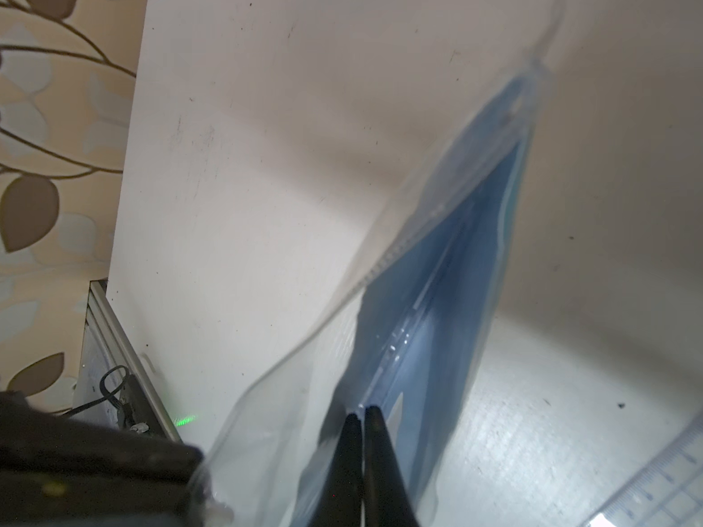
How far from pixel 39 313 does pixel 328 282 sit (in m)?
0.597

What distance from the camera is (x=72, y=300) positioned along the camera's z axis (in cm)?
53.5

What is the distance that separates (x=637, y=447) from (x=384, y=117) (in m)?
0.173

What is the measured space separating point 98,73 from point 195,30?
23.8 cm

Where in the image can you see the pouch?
(445,274)

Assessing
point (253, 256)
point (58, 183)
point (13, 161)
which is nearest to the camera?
point (253, 256)

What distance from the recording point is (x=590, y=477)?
4.63 inches

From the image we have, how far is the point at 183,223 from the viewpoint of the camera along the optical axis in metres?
0.321

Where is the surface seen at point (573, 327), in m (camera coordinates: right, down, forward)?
(0.089, 0.024, 0.119)

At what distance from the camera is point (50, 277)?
496mm

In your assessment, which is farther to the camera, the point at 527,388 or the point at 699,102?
the point at 527,388

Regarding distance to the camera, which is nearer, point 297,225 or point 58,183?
point 297,225

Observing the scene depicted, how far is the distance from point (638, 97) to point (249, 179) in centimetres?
23.7

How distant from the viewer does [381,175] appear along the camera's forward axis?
0.167 m

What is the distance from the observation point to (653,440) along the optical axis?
10.6 cm

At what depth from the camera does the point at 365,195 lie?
0.573 ft

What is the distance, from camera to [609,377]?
0.113 metres

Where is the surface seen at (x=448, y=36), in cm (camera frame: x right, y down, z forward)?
(4.7, -10.2, 14.2)
